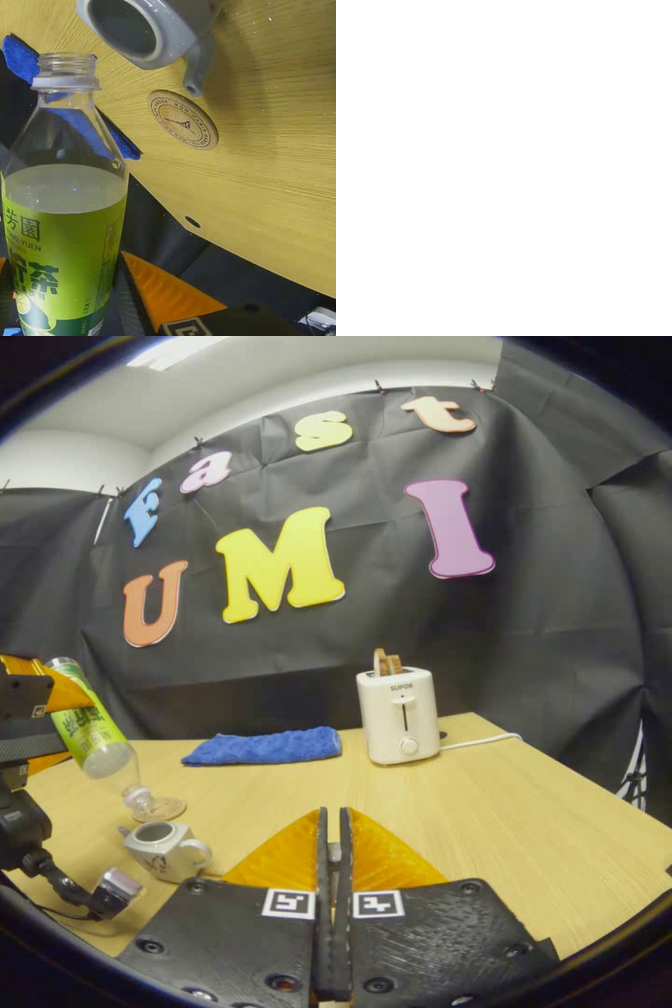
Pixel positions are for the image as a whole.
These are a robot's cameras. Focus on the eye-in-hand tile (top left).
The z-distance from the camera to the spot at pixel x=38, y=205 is 9 centimetres.
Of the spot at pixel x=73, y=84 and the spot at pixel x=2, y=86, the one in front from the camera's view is the spot at pixel x=73, y=84.
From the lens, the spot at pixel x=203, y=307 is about 10 centimetres away.
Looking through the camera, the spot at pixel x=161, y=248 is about 89 centimetres away.
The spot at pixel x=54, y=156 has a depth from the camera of 10 centimetres.
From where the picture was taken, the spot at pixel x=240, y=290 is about 83 centimetres away.
